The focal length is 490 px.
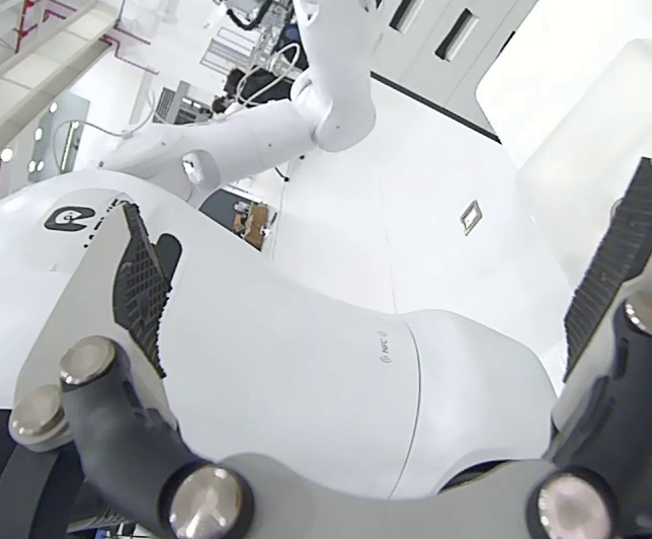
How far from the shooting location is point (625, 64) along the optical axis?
1.486ft

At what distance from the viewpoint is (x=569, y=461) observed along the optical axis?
0.211 ft

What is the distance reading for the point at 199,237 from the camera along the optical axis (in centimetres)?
48.5

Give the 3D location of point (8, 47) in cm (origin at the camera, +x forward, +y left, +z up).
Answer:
(516.8, 338.5, 231.9)

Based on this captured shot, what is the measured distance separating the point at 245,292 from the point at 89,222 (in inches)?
5.63

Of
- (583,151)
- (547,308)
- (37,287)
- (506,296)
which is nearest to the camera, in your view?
(37,287)

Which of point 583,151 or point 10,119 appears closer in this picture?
point 583,151

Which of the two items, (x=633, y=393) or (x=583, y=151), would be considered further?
(x=583, y=151)

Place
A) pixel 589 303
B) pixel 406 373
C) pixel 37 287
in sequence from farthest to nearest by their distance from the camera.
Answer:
pixel 406 373
pixel 37 287
pixel 589 303

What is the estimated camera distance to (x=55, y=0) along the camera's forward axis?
5.35m

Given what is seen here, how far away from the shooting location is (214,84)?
5498 millimetres

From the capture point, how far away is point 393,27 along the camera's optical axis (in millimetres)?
929

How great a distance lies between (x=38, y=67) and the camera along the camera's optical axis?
16.691ft

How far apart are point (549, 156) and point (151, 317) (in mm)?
625

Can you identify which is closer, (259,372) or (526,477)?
(526,477)

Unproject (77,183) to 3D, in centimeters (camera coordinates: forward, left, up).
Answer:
(45.2, 22.2, 7.6)

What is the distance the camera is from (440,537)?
0.06 m

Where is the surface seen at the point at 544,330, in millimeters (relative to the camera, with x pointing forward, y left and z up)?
(1340, -594, -183)

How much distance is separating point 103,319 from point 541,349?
1.40m

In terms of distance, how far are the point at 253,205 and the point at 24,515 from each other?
4329 mm

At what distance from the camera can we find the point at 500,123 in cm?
77.8

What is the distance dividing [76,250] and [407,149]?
2527 mm

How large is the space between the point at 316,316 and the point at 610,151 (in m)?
0.39
